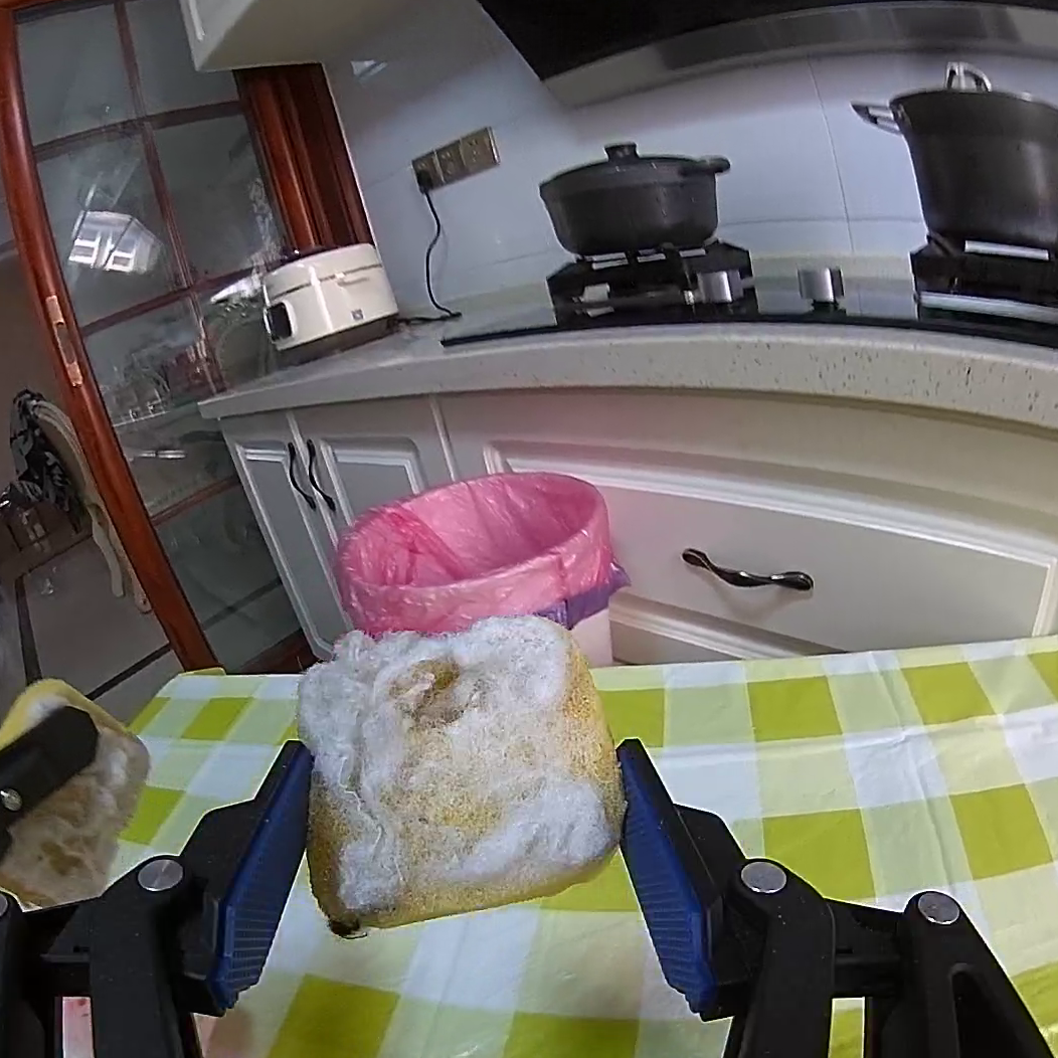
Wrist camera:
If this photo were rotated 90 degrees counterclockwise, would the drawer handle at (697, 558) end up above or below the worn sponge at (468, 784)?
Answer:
Above
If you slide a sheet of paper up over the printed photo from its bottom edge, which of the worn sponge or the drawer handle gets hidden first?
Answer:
The worn sponge
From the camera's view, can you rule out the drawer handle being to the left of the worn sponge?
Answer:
Yes
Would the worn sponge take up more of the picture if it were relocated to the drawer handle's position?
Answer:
No
